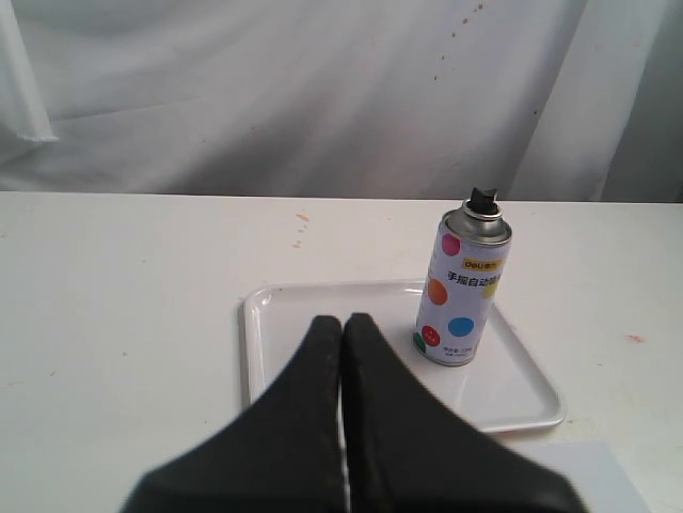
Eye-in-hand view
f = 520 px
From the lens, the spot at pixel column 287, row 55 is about 77.4 cm away.
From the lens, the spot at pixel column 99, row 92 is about 76.0 cm away.
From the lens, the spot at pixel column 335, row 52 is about 77.7 cm away.
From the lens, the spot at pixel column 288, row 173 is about 86.5 cm away.
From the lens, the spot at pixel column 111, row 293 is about 52.3 cm away.
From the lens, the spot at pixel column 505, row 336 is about 52.8 cm away.
